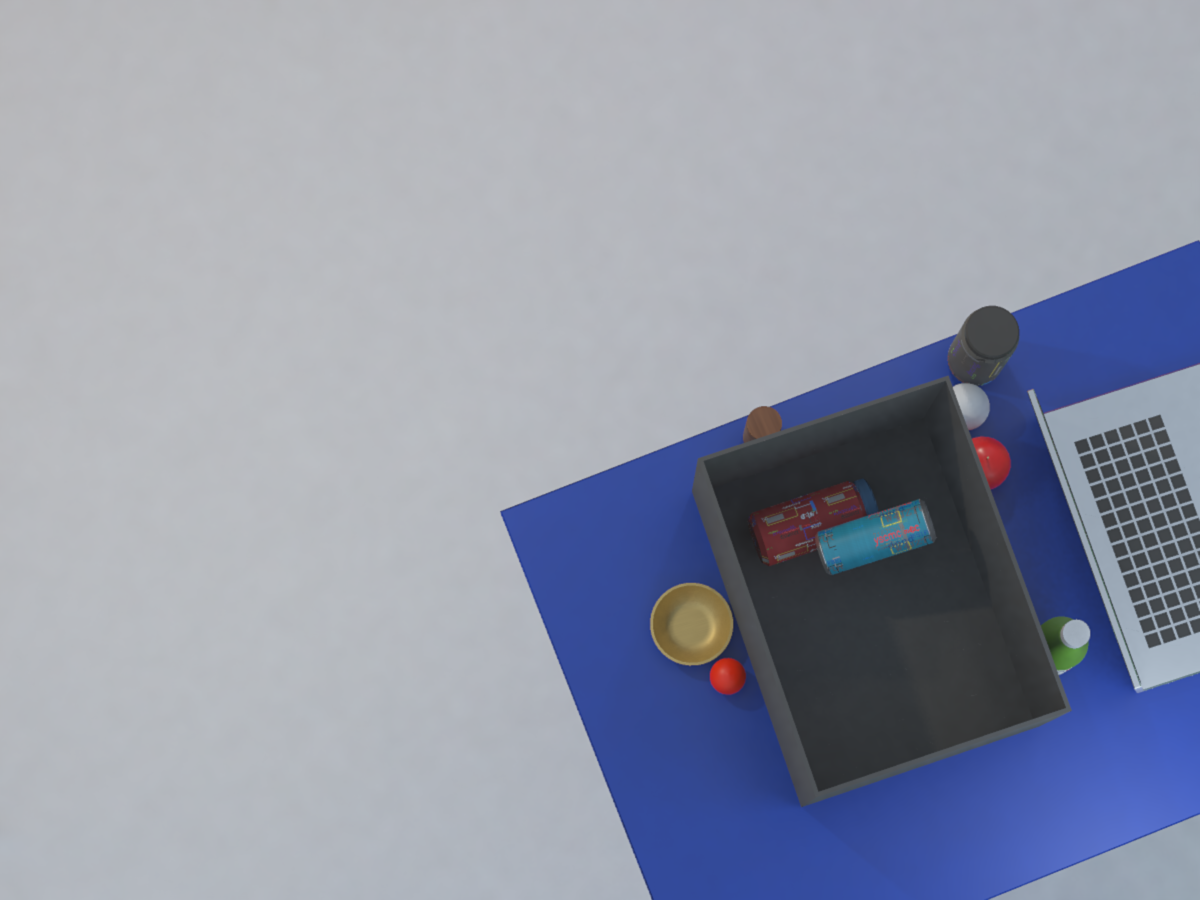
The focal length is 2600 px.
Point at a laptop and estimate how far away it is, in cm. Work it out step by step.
Pixel: (1138, 514)
Opposite edges: (1115, 390), (1161, 684)
Size in the image = √((1161 - 1115)² + (684 - 390)²) = 298 px
Physical size ≈ 35.8 cm
Distance = focal length · physical size / size in the image = 2600 · 35.8 / 298 = 312.3 cm
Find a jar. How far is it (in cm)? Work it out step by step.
Pixel: (983, 345)
Opposite edges: (960, 330), (1007, 361)
Size in the image = √((1007 - 960)² + (361 - 330)²) = 56 px
Physical size ≈ 6.7 cm
Distance = focal length · physical size / size in the image = 2600 · 6.7 / 56 = 311.1 cm
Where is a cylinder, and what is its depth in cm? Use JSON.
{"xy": [761, 423], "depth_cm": 306.7}
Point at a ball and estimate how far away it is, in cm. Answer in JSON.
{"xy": [727, 676], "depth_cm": 305.7}
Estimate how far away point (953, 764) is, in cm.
308.0
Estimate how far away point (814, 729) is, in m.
3.085
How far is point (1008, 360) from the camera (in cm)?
317.0
